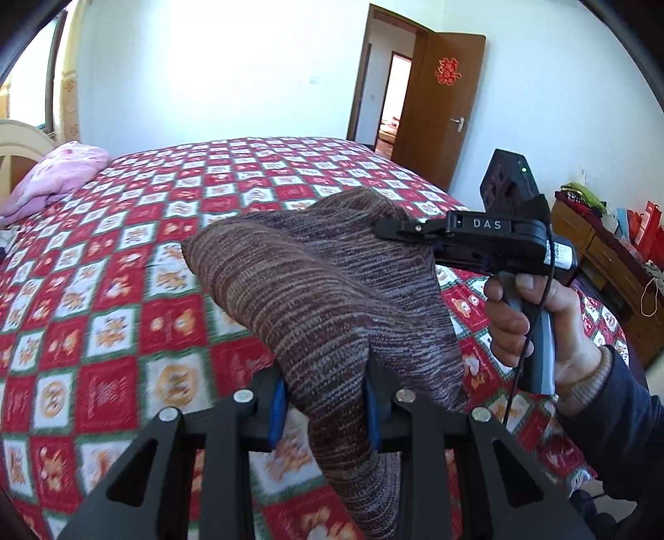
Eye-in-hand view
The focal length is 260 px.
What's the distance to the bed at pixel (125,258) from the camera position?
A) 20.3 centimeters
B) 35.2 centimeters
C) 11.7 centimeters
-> B) 35.2 centimeters
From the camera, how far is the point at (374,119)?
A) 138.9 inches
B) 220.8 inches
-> A) 138.9 inches
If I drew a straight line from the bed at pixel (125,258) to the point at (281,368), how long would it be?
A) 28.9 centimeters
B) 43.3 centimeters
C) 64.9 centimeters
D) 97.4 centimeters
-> B) 43.3 centimeters
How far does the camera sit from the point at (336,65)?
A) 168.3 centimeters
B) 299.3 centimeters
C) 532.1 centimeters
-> A) 168.3 centimeters
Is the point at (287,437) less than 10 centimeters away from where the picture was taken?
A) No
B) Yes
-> A) No
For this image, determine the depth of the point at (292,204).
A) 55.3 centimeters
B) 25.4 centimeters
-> A) 55.3 centimeters
